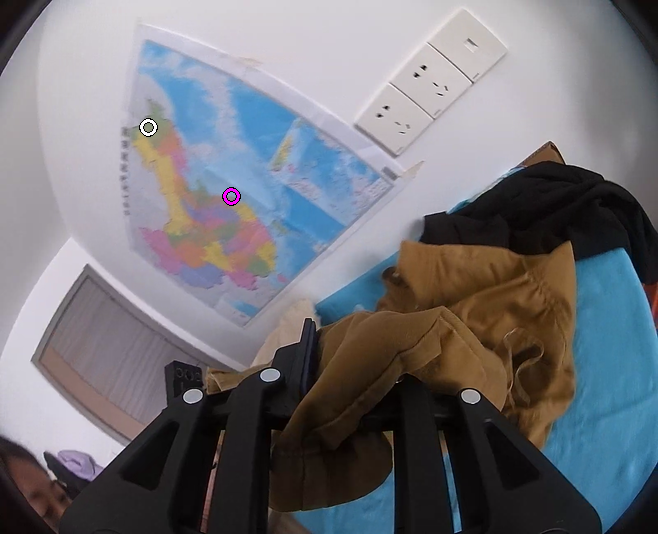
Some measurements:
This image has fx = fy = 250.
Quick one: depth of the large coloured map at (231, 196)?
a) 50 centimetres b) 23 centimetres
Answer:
a
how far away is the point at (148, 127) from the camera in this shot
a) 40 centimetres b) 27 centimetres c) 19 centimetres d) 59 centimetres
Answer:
a
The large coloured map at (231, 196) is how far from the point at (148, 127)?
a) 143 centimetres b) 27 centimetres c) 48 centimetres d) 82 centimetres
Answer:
b
